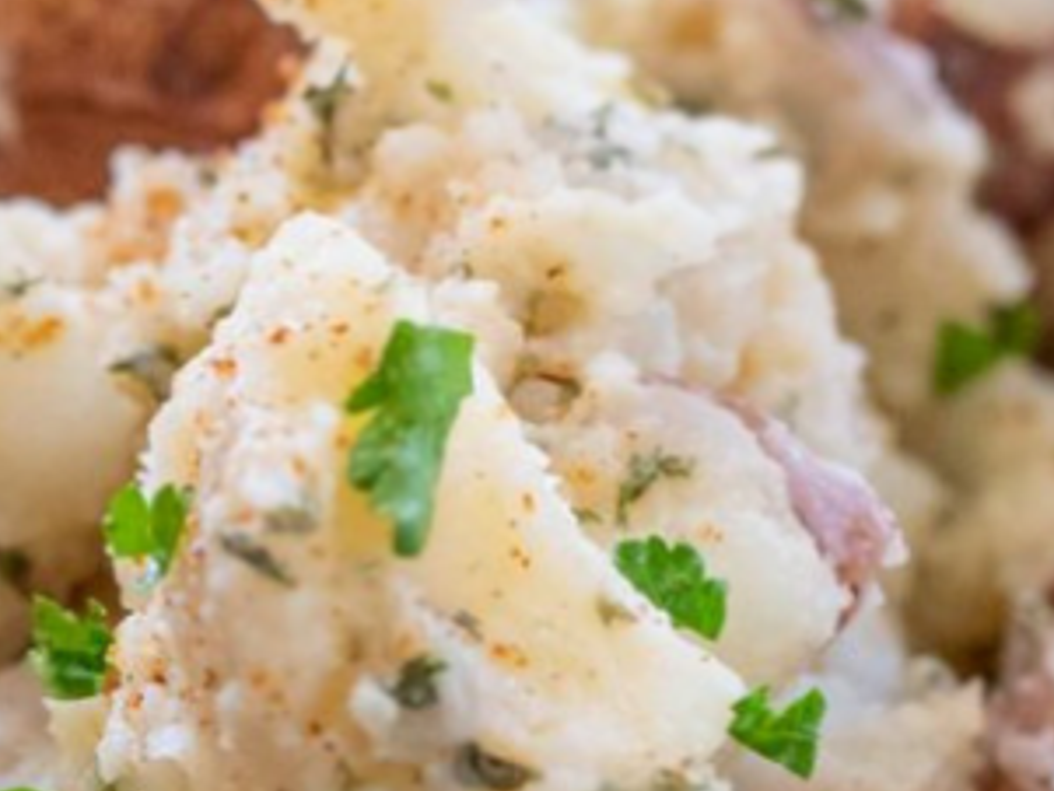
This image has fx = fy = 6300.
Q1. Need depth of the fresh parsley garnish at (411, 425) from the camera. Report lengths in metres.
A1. 0.391 metres.

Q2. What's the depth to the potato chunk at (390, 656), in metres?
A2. Maybe 0.390 metres.

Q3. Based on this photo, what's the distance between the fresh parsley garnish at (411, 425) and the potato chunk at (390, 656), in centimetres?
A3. Around 1.5 centimetres, point to point.

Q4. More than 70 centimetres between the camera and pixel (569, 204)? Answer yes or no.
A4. No

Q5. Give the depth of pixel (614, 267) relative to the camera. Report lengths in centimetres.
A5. That's 42.8 centimetres.

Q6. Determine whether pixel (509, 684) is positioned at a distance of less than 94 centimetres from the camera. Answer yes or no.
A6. Yes

